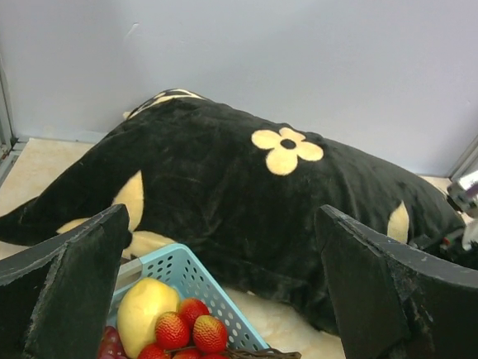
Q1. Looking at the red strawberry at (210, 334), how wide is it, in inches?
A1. 1.4 inches

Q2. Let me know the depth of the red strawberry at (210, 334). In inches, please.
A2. 13.1 inches

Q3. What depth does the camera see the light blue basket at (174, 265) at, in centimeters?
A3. 44.6 centimeters

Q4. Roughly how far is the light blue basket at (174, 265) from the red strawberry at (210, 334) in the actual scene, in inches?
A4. 5.2 inches

